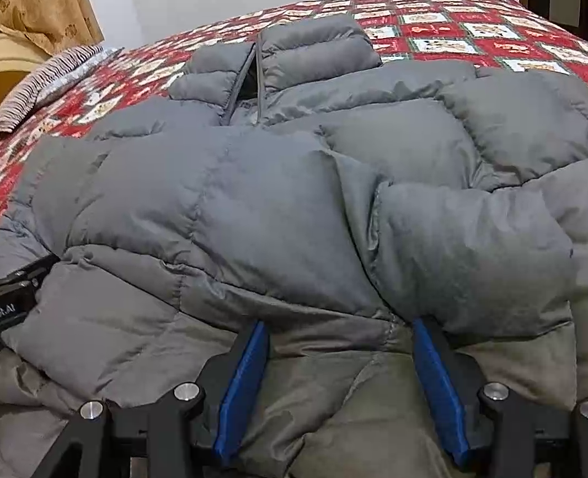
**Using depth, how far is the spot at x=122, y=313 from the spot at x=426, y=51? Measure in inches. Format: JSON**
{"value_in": 16.0}

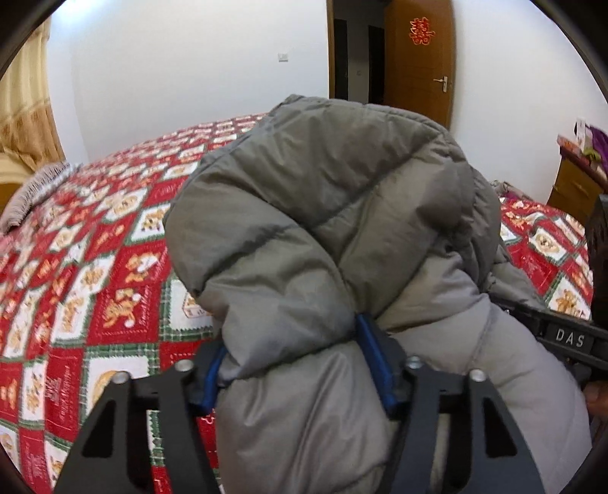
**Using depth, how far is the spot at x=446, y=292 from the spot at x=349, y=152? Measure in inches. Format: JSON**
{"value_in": 3.5}

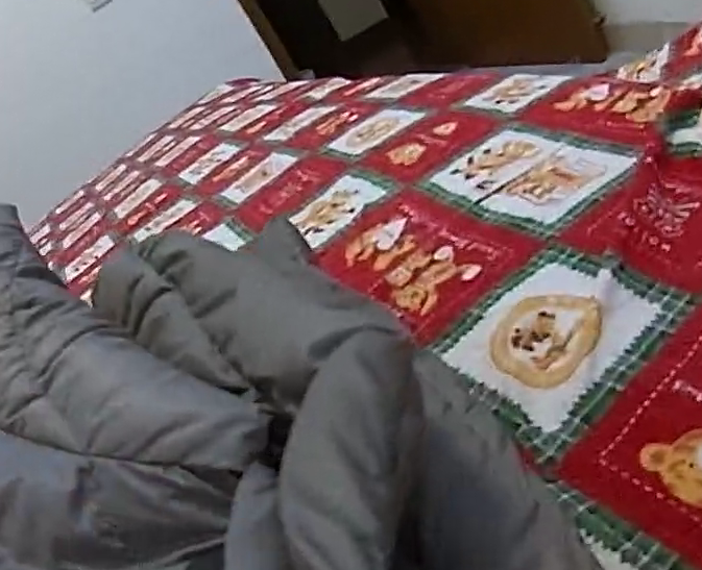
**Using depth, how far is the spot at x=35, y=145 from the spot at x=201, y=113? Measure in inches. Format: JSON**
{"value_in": 47.5}

